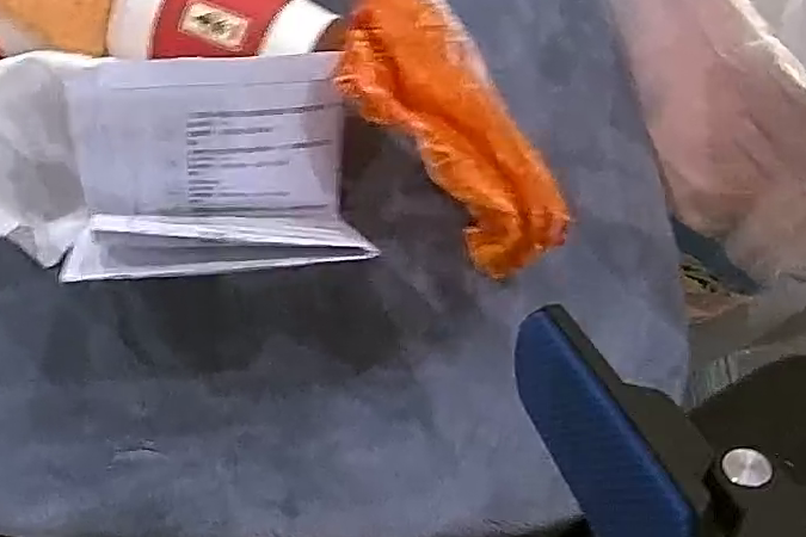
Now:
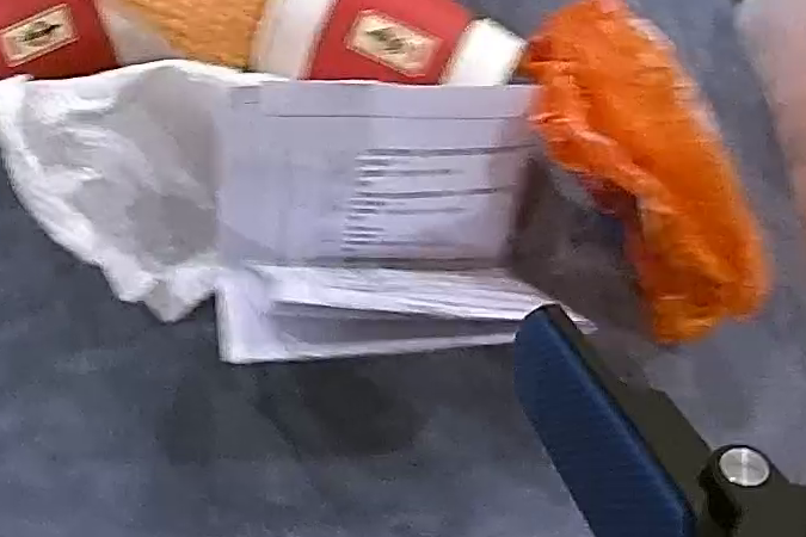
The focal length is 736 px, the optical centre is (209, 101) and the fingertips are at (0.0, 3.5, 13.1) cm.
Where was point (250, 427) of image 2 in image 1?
[114, 353]
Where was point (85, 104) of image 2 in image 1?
out of view
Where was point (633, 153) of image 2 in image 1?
[414, 101]
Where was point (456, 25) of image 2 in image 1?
[273, 6]
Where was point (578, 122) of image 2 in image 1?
[366, 79]
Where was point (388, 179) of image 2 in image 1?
[214, 138]
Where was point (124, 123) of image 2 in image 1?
[1, 105]
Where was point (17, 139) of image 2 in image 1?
out of view
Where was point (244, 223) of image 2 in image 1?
[102, 182]
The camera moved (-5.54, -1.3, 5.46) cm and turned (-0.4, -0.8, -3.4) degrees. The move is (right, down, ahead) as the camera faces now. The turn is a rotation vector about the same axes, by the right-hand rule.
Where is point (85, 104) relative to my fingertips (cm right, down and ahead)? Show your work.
In image 1: out of view, so can't triangulate
Depth by eye ~ 25.2 cm
Right of the camera = (x - centre x) * depth / focal length = (85 - 209) * 25.2 / 736 = -4.2 cm
Down from the camera = (y - centre y) * depth / focal length = (104 - 101) * 25.2 / 736 = 0.1 cm
Offset = (right, down, depth) - fingertips = (-4.2, 0.1, 25.2) - (0.0, 3.5, 13.1) = (-4.2, -3.4, 12.1) cm
If I closed now, would that point be between the fingertips? no
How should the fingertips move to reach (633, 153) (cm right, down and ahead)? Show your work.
In image 1: (414, 101)
Lens distortion: too large to triangulate
Depth by eye ~ 21.0 cm
Right of the camera ~ 13.8 cm
Down from the camera ~ 1.7 cm
Offset = (right, down, depth) - fingertips = (13.8, 1.7, 21.0) - (0.0, 3.5, 13.1) = (13.8, -1.8, 7.9) cm
If I closed now, would that point be between the fingertips? no
